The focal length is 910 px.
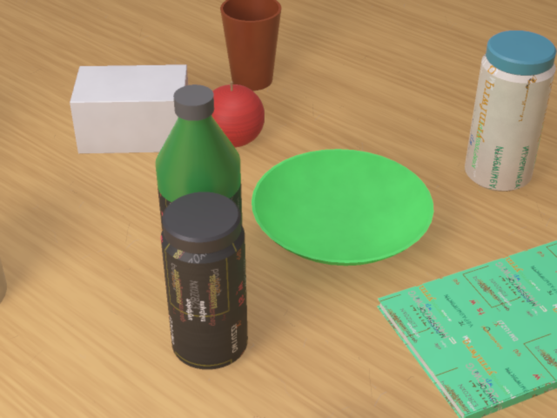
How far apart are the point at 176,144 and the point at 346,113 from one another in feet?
1.229

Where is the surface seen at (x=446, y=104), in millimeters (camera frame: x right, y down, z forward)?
(192, -120, 1044)

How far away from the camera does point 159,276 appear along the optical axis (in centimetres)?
82.0

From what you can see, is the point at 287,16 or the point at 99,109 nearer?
the point at 99,109

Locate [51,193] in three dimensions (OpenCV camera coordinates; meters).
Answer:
(-0.227, -0.015, 0.913)

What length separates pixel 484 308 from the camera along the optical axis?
2.541 ft

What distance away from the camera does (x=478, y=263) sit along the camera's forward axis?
834 millimetres

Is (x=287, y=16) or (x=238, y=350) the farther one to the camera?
(x=287, y=16)

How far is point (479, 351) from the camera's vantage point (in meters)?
0.737

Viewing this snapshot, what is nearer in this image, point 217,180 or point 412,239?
point 217,180

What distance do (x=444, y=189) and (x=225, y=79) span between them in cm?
31.3

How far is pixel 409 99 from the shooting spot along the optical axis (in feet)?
3.448

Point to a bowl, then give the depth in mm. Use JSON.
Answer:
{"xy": [342, 206], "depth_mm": 891}

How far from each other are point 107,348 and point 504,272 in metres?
0.351

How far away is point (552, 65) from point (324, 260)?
28.0 cm

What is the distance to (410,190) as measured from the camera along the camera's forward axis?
881 mm

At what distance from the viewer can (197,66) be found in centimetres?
110.8

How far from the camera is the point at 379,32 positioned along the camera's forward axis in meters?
1.176
